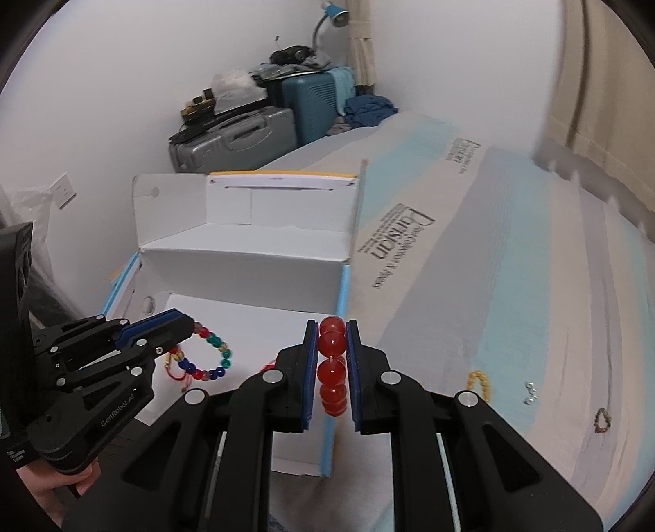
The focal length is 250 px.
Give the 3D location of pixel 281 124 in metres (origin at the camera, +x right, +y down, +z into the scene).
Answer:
(-0.193, -0.522, 0.806)

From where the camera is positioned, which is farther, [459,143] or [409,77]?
[409,77]

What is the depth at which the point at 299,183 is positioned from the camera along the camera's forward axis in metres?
0.490

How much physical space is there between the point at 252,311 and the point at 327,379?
0.303 metres

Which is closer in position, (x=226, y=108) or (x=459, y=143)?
(x=226, y=108)

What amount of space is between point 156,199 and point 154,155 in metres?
0.567

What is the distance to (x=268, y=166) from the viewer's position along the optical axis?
2.592 ft

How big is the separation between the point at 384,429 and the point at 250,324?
33.9 cm

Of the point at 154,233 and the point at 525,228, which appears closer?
the point at 154,233

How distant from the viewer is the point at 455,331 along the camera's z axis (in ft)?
1.156

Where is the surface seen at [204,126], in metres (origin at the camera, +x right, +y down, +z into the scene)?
(-0.431, -0.464, 0.661)

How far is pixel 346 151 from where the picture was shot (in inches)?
31.18

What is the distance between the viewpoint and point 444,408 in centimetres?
6.3

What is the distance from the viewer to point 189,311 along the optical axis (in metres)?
0.380

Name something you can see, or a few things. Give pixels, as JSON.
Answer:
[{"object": "dark bead bracelet", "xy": [603, 422]}, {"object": "yellow bead bracelet", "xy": [483, 383]}, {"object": "multicoloured bead bracelet", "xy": [211, 356]}]

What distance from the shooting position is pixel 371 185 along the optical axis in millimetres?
647

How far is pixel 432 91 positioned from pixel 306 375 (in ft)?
4.059

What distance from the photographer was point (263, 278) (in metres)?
0.333
